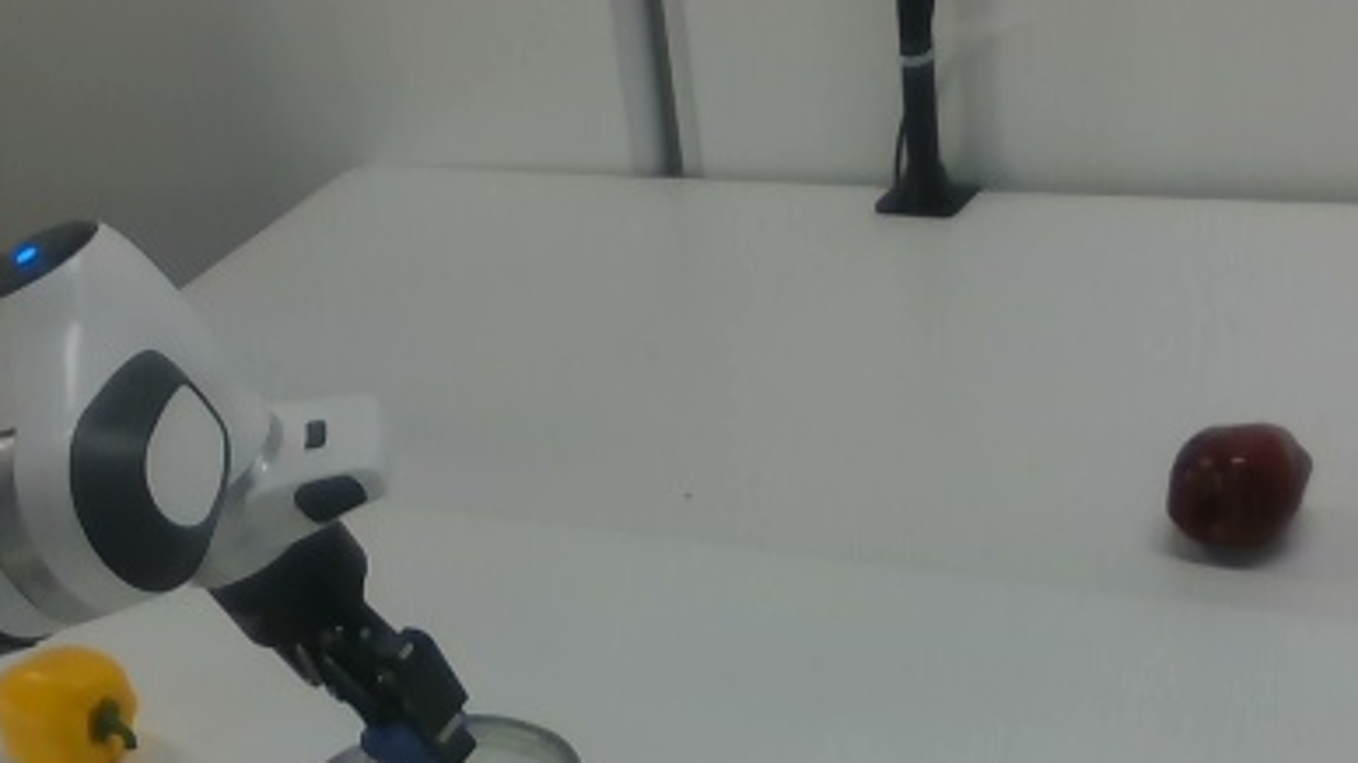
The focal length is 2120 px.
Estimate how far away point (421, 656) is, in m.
1.070
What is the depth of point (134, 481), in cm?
89.5
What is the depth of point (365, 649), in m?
1.076
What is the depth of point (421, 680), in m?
1.078
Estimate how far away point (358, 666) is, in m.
1.097
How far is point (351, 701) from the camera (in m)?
1.167
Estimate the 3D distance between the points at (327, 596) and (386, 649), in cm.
4.0
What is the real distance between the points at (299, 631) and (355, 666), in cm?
4.6
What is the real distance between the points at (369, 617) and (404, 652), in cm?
3.0
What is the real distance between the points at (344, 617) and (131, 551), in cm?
18.4
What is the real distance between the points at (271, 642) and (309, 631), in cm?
2.2
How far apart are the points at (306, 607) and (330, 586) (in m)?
0.016
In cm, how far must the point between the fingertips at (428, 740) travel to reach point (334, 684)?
6.2
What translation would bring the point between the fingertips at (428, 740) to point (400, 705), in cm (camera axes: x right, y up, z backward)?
-0.9, 2.1, 6.5
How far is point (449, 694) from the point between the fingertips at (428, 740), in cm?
7.8
